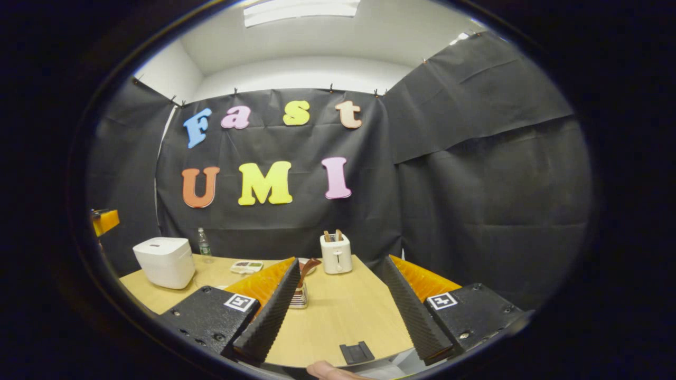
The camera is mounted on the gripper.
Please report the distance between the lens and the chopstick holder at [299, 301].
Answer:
About 40.2 cm
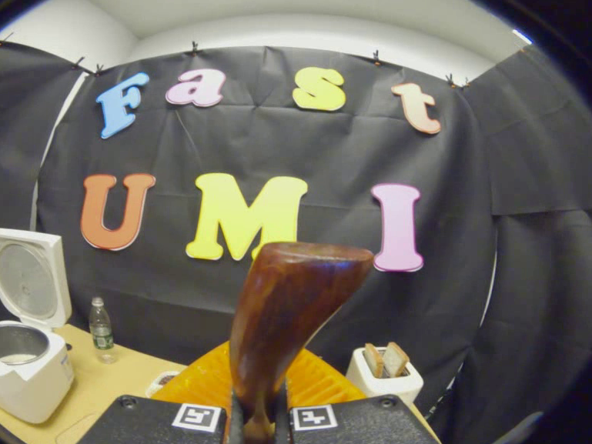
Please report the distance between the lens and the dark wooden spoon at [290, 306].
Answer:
About 6.0 cm
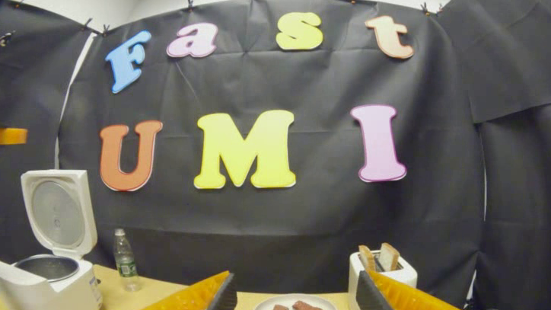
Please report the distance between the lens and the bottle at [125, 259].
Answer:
About 56.8 cm
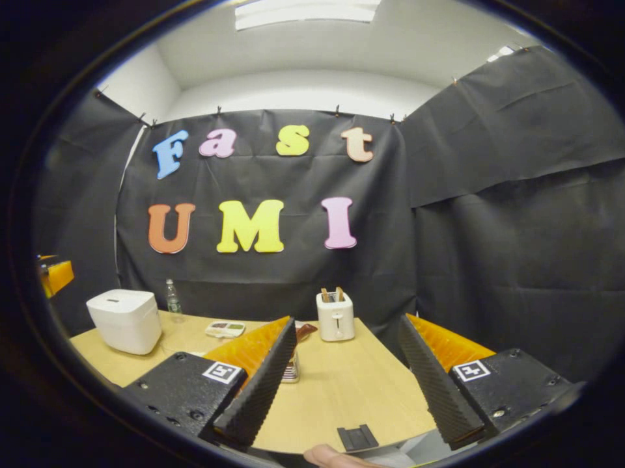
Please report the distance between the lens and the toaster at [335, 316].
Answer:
About 65.0 cm
